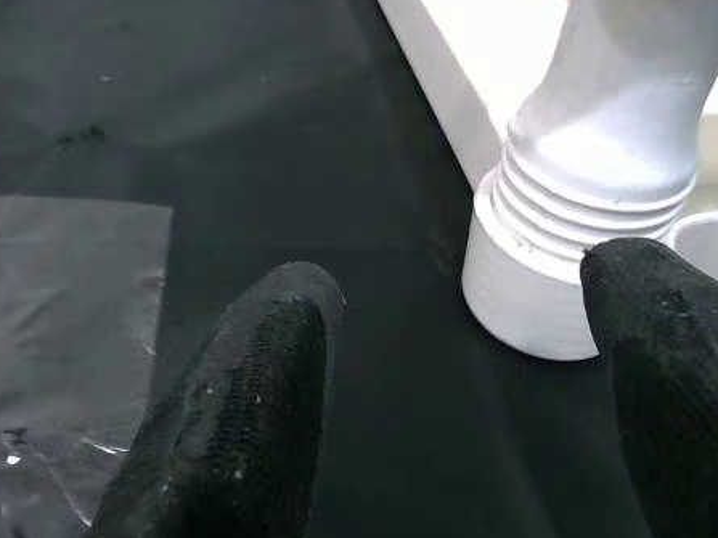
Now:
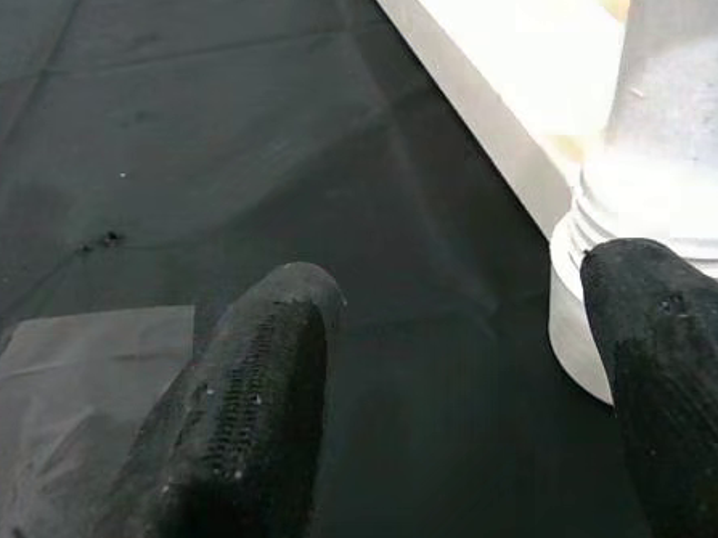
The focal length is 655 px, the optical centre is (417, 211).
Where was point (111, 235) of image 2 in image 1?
[93, 130]
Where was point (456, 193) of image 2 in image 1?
[426, 145]
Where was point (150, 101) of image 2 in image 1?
[135, 15]
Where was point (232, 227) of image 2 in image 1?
[211, 142]
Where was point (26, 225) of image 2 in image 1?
[3, 110]
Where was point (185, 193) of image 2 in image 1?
[167, 105]
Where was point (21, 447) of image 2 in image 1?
out of view
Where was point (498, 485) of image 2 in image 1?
[440, 391]
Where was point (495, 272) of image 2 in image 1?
[454, 217]
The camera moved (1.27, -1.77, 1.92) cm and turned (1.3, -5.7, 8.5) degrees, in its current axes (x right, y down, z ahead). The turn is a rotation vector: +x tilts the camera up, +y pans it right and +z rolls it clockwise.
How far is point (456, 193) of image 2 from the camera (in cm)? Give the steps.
In image 1: (426, 145)
Lens distortion: small
Without the rotation = (426, 145) rotated by (-1.3, 5.7, -8.5) degrees = (482, 154)
Parallax in y = 154 - 193 = -39 px
Pixels from centre = 154 - 211 = -57 px
Depth = (focal length × move down - pixels from centre × move ahead) / parallax = (655 × (-1.77) - (-57) × 1.92) / (-39) = (-1159.35 - (-109.44)) / (-39) = -1049.91 / (-39) = 26.9 cm
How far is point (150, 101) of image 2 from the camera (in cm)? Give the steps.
In image 1: (135, 15)
Lens distortion: small
Without the rotation = (135, 15) rotated by (-1.3, 5.7, -8.5) degrees = (187, 75)
Parallax in x = 187 - 150 = 37 px
Pixels from centre = 187 - 417 = -230 px
Depth = (focal length × move right - pixels from centre × move ahead) / parallax = (655 × 1.27 - (-230) × 1.92) / 37 = (831.85 - (-441.6)) / 37 = 1273.45 / 37 = 34.4 cm
